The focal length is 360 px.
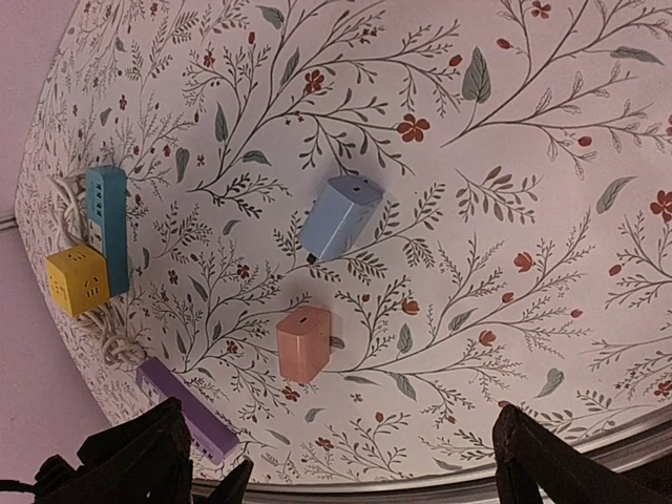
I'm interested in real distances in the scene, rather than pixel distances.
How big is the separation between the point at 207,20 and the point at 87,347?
60.7 centimetres

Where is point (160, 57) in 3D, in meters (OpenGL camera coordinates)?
(-0.170, 0.184, -0.280)

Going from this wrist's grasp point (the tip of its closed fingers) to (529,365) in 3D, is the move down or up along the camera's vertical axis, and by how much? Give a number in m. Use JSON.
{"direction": "down", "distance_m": 0.025}

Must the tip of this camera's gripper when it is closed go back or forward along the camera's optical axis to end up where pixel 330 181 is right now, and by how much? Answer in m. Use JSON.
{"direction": "forward", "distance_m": 0.104}

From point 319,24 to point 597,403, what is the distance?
0.33 metres

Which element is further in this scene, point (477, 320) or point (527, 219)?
point (477, 320)

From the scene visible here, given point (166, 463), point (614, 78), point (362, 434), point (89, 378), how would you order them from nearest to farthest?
point (166, 463), point (614, 78), point (362, 434), point (89, 378)

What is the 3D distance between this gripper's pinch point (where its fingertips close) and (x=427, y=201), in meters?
0.15

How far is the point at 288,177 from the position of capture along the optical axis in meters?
0.25

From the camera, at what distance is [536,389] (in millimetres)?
209

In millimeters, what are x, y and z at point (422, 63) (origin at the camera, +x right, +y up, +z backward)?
(51, 111, -190)

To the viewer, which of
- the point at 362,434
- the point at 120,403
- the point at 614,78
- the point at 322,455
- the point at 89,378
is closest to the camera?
the point at 614,78

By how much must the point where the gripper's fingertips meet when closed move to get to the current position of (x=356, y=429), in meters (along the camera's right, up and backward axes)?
(0.016, -0.107, -0.198)

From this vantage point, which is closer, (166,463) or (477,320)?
(166,463)

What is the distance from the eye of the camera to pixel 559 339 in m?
0.20

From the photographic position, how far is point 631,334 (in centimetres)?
17.1

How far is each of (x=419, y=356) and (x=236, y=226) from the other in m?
0.18

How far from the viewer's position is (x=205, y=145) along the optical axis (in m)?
0.28

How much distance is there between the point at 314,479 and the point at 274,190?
310 millimetres

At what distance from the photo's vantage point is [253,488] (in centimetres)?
42.1

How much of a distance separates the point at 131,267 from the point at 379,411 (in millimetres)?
323

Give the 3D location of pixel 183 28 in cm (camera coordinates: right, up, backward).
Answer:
(-13.9, 19.9, -26.0)

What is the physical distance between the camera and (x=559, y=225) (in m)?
0.18

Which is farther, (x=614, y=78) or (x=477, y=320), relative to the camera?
(x=477, y=320)

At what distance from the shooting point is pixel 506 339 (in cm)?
21.2

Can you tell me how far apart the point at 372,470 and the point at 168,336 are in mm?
272

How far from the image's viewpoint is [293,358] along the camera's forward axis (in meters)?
0.24
